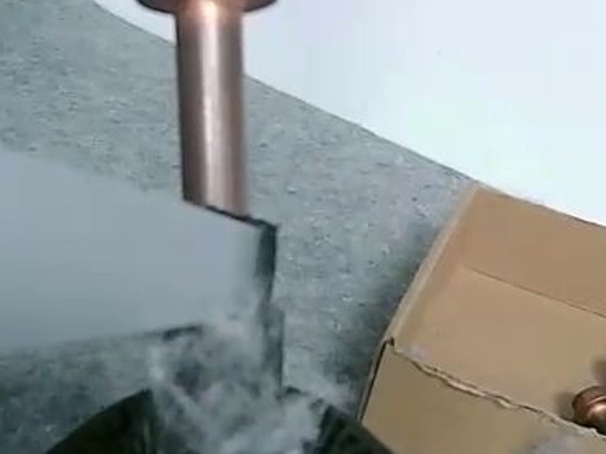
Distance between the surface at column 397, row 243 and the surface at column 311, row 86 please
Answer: Approx. 6.9 in
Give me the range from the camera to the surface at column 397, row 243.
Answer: Approx. 17.6 in
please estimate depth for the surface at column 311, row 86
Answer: Approx. 22.4 in
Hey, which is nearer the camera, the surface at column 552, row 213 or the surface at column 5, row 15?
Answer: The surface at column 552, row 213
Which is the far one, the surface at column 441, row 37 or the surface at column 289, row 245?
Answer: The surface at column 441, row 37
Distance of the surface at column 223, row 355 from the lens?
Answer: Approx. 4.6 in
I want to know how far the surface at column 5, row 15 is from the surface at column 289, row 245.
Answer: Approx. 19.1 in
